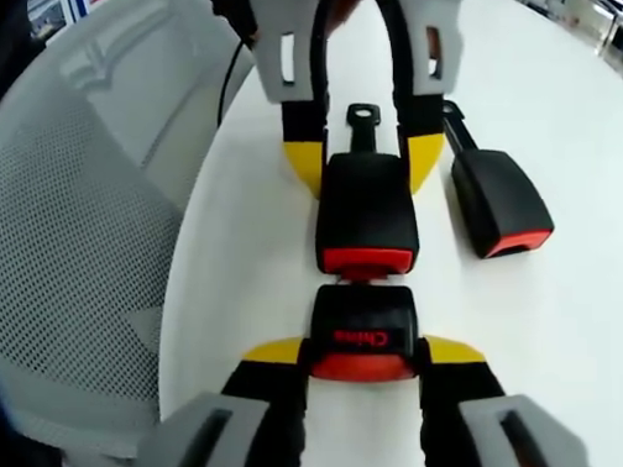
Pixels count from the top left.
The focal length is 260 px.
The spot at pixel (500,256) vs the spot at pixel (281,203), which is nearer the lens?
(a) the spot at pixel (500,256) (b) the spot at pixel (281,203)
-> (a) the spot at pixel (500,256)
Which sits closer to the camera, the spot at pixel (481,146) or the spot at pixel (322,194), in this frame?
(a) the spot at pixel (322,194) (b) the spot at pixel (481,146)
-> (a) the spot at pixel (322,194)
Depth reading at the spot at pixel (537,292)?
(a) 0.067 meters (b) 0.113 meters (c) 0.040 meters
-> (b) 0.113 meters
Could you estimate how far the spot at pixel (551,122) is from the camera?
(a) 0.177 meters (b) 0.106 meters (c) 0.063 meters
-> (a) 0.177 meters
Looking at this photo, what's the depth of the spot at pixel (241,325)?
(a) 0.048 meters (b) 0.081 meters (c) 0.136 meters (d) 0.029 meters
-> (c) 0.136 meters
